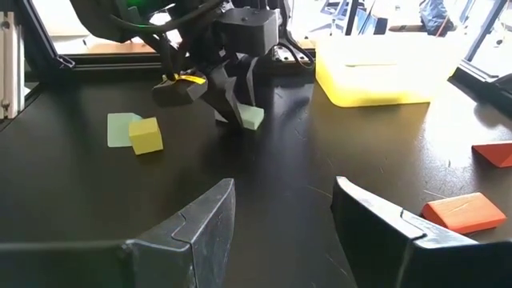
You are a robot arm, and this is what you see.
Q1. How far should the end effector advance along its axis to be level with the orange block at (x=465, y=213)?
A1. 10.1 centimeters

Q2. How much should the hand move in the plane at right angles to the fingers to point right at the orange block at (x=465, y=213)?
A2. 17.3 centimeters right, 8.3 centimeters down

